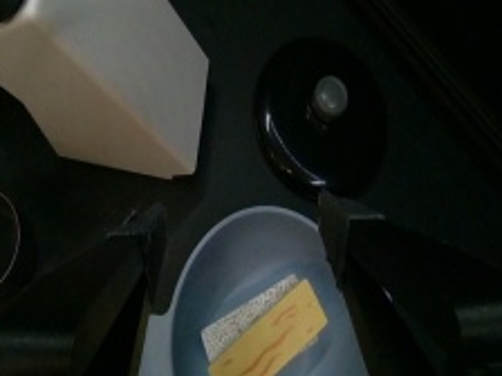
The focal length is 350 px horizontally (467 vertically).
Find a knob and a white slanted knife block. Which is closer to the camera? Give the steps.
Knob: pixel (323, 106), depth ≈ 27.6 cm
White slanted knife block: pixel (95, 45), depth ≈ 18.2 cm
Depths: 18.2 < 27.6
Answer: white slanted knife block
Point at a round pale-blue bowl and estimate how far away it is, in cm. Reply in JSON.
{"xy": [184, 303], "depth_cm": 22.0}
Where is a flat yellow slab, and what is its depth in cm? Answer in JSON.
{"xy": [276, 348], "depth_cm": 21.6}
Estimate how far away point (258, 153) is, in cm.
29.2
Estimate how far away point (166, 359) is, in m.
0.199
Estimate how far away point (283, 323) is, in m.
0.220
